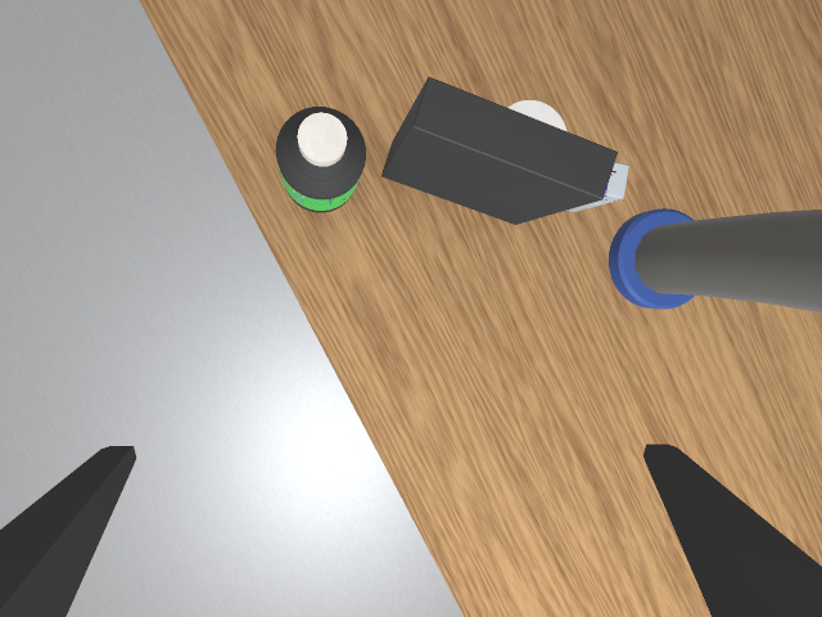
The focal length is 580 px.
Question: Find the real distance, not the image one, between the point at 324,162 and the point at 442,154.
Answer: 75 mm

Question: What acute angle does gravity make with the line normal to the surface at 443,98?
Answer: 0 deg

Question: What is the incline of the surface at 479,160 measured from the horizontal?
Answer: 89 deg

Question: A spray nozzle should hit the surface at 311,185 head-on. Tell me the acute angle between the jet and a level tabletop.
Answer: 34 deg

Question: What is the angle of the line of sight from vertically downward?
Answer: 10 deg

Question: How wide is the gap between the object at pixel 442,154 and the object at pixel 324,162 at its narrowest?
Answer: 20 mm

